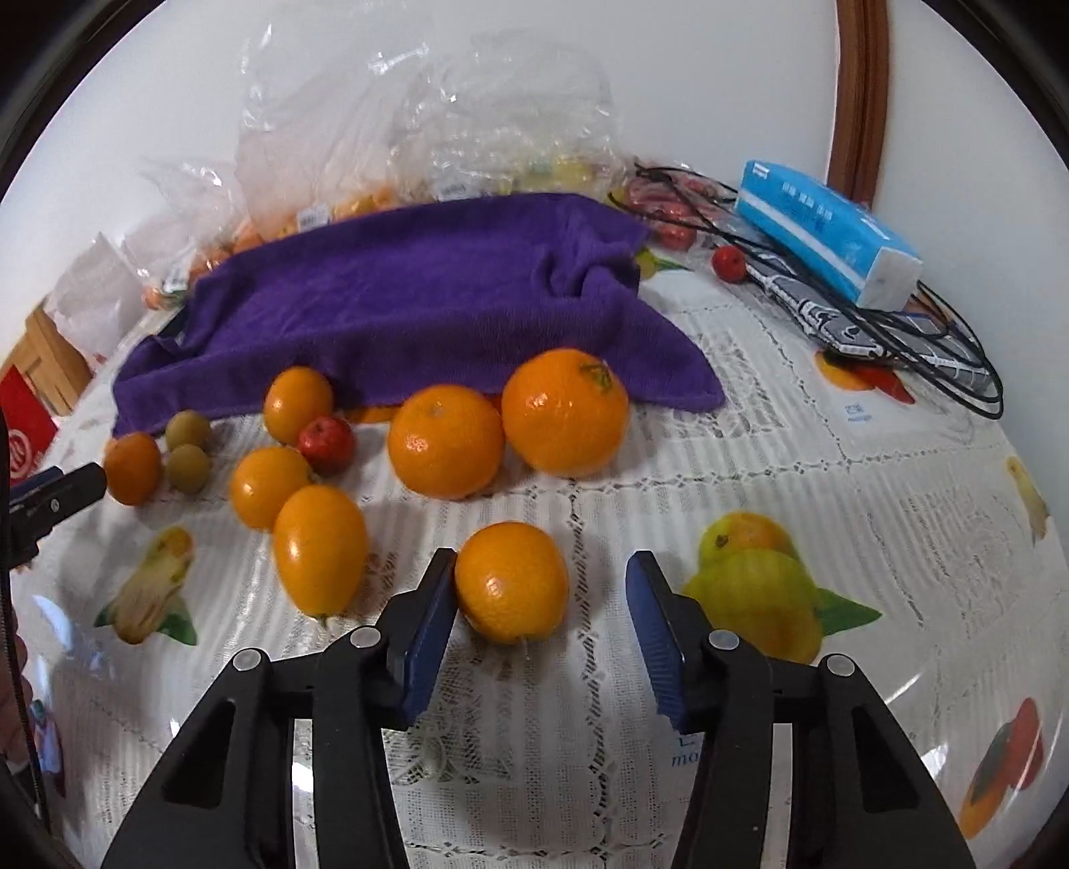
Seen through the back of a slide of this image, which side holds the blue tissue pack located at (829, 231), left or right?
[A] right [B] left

[B] left

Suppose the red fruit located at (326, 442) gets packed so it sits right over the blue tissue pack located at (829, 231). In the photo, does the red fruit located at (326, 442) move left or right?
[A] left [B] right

[B] right

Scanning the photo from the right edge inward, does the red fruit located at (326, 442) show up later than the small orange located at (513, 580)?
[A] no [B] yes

[B] yes

